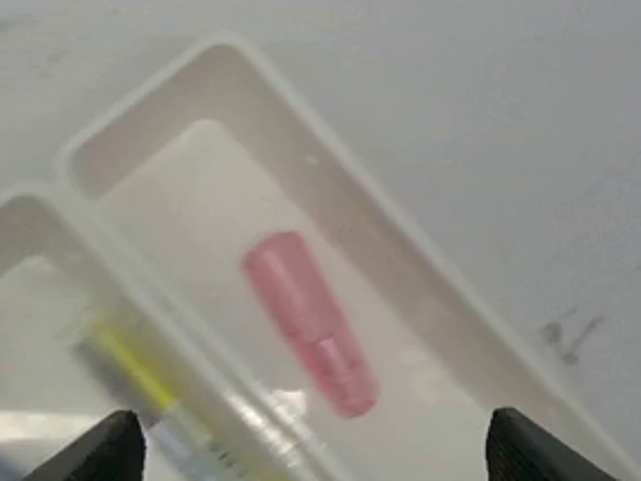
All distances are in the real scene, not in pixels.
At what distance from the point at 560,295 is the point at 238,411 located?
0.193 meters

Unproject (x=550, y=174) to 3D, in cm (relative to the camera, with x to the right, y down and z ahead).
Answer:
(11.7, -3.3, 45.8)

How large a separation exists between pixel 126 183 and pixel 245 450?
0.126 metres

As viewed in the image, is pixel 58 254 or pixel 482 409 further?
pixel 482 409

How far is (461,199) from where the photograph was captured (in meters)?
0.440

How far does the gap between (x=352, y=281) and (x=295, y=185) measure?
1.97 inches

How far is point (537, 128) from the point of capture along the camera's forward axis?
463 mm

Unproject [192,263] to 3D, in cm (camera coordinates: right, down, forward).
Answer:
(-5.5, 1.0, 38.9)

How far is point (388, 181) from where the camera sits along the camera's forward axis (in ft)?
1.413

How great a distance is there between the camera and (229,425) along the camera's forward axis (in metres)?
0.345

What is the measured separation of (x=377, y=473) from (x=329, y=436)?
2.7cm

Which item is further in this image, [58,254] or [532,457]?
[58,254]

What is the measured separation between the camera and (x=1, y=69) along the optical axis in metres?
0.393

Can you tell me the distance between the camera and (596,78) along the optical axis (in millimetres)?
483

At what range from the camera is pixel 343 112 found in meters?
0.434

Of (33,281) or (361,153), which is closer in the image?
(33,281)

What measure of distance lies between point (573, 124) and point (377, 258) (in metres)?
0.152

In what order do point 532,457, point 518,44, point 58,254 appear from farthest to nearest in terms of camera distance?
point 518,44 > point 58,254 > point 532,457

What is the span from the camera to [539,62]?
1.556 ft

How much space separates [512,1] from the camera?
48.0cm

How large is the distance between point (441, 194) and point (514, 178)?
42 mm

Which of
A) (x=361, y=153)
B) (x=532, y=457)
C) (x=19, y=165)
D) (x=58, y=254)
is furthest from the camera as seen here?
(x=361, y=153)

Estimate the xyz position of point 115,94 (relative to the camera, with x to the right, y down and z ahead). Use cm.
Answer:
(-9.1, -6.4, 40.4)
